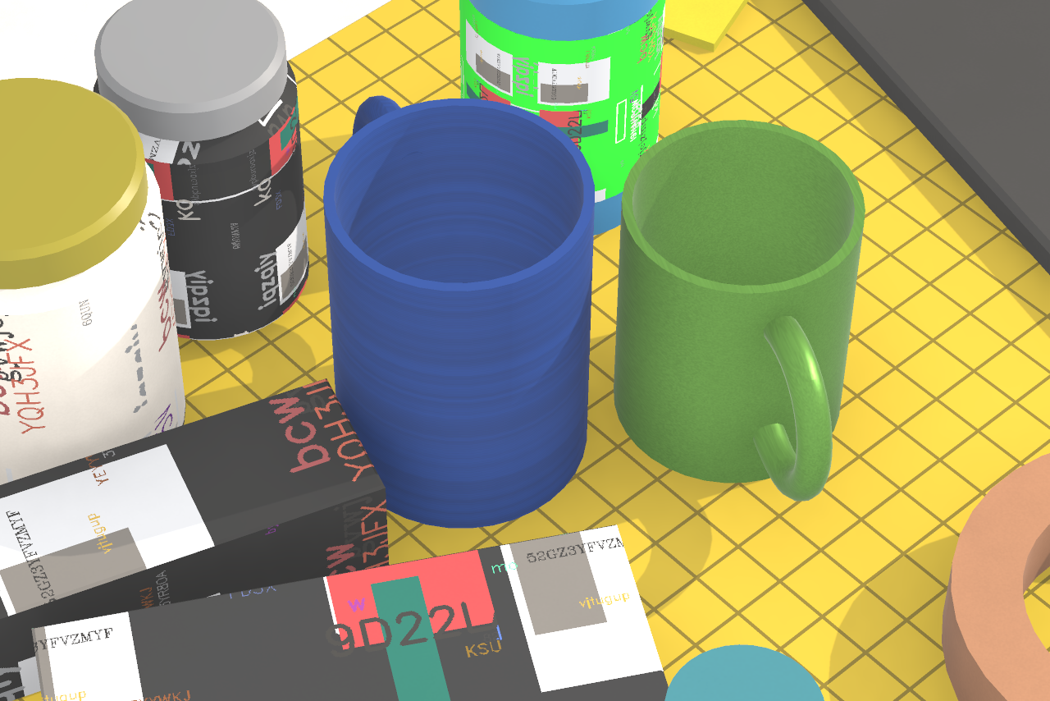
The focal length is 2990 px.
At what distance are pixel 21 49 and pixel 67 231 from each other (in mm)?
1408

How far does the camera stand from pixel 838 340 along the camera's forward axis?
86.3cm

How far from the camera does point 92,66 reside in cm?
216.3

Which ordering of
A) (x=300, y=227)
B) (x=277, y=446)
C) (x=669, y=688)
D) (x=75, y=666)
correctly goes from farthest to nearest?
(x=300, y=227) > (x=277, y=446) > (x=75, y=666) > (x=669, y=688)

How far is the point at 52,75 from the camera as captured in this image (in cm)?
215.5

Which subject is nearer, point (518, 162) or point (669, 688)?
point (669, 688)

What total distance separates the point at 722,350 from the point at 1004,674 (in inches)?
4.72

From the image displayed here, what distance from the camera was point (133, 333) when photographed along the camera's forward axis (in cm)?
83.4

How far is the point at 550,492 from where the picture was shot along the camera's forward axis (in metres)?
0.88

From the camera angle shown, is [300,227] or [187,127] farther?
[300,227]

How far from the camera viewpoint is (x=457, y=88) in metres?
1.00

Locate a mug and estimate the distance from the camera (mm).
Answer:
(462,355), 819 mm

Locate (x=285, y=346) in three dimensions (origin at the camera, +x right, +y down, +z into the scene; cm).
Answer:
(-7.4, -0.1, 92.3)

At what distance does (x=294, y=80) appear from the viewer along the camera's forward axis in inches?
34.76

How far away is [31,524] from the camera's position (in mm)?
826

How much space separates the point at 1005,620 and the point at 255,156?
0.826ft

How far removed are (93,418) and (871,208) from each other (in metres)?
0.27

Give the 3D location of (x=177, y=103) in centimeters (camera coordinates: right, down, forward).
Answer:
(-9.9, -7.0, 84.8)
